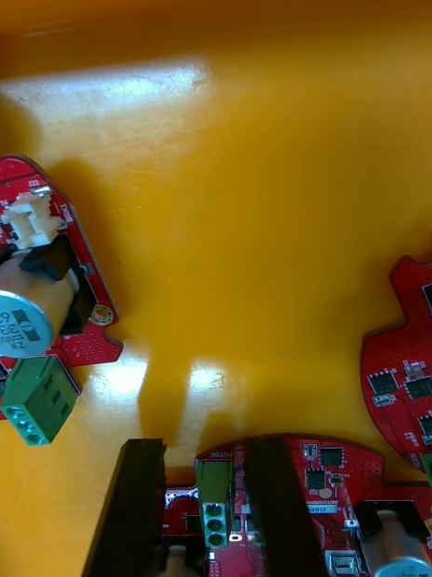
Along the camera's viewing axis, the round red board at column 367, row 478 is 108mm out.
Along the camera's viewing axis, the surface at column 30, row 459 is 115mm out.
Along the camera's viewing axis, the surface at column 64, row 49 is 66mm out.
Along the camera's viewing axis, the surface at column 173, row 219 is 79mm out.
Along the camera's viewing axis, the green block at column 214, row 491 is 98mm out.
